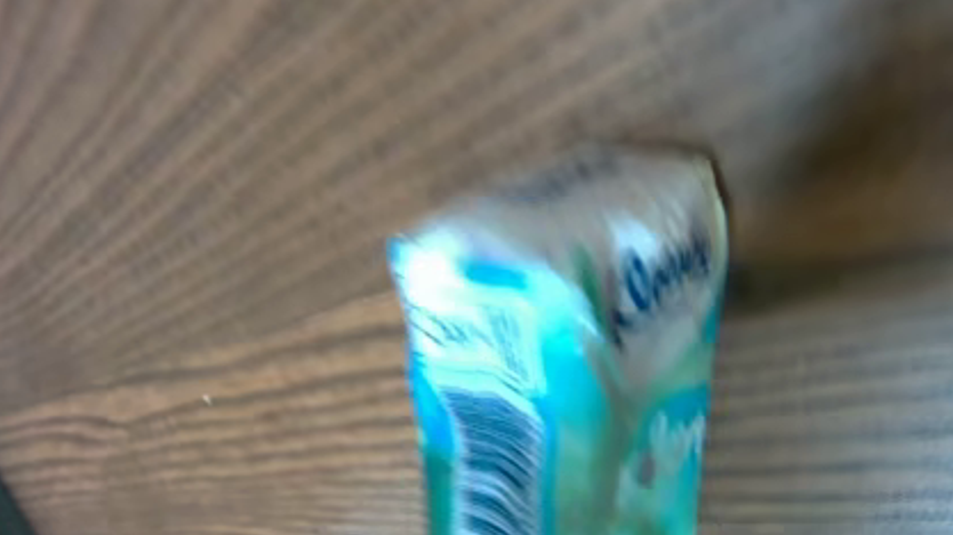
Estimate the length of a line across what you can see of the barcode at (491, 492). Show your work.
Real span ~ 1.0 cm
Edges: (455, 492), (538, 492)
Apparent span = 538 - 455 = 83 px
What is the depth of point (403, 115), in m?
0.138
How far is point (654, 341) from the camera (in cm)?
9.4
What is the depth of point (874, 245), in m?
0.110
